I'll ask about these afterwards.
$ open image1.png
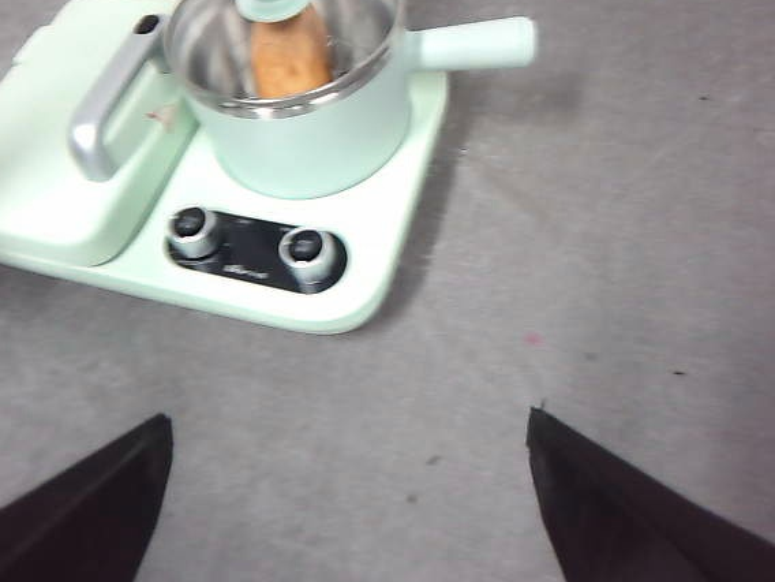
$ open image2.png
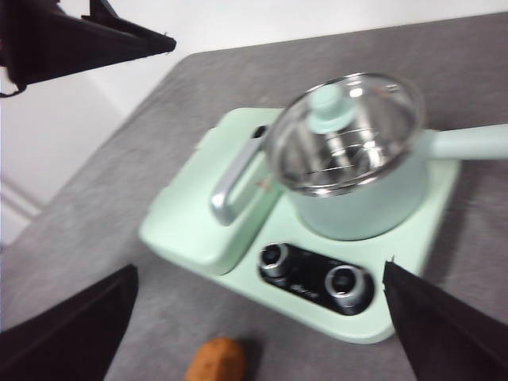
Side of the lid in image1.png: left.
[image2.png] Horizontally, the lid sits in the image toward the right.
